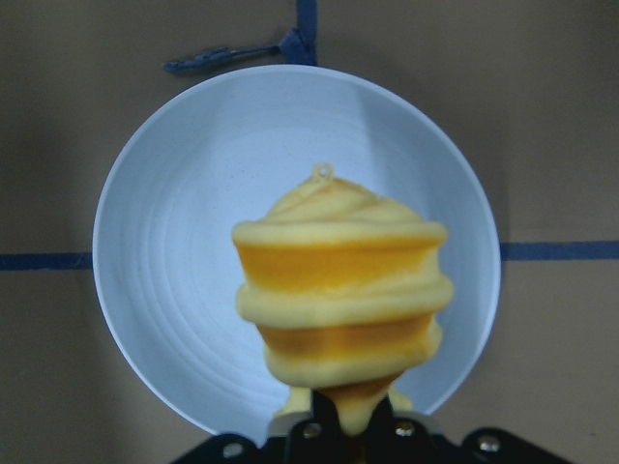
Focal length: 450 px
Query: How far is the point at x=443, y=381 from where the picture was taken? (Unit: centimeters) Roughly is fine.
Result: 23 centimeters
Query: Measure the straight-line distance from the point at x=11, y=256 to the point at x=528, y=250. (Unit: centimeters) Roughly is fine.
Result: 29 centimeters
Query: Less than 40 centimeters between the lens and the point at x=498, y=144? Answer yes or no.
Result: yes
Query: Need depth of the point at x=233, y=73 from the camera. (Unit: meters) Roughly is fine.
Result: 0.20 meters
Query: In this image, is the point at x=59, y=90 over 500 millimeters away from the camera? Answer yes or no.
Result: no
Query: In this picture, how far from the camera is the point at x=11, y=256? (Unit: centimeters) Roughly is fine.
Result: 26 centimeters
